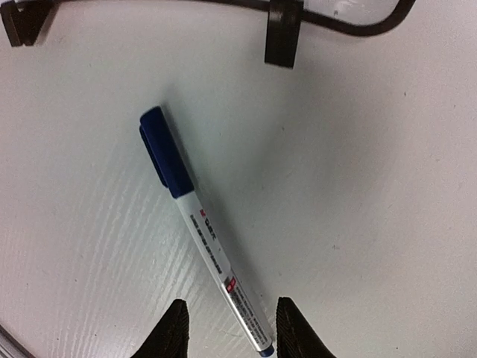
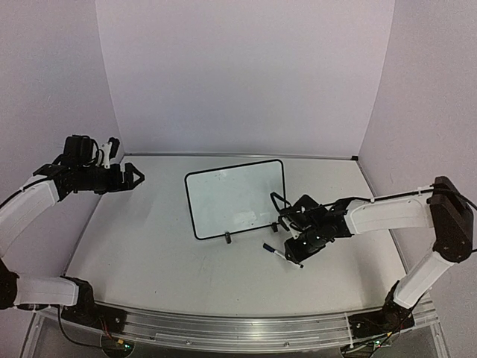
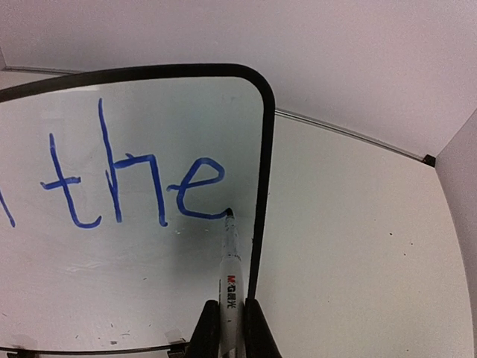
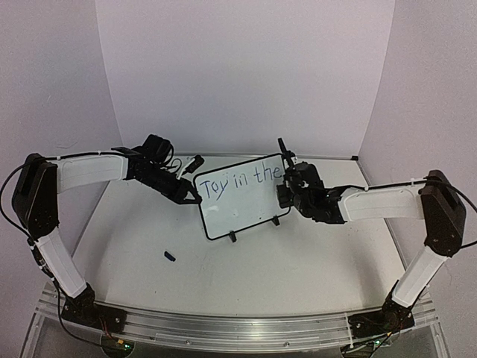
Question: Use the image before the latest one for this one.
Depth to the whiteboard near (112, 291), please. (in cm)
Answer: 15

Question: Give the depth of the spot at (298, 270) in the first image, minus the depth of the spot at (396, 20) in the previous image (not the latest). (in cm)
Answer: -18

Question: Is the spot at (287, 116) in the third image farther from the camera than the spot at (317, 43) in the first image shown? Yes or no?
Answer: yes

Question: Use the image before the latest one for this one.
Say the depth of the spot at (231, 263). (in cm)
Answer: 10

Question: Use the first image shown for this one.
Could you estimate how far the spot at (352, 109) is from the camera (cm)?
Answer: 11

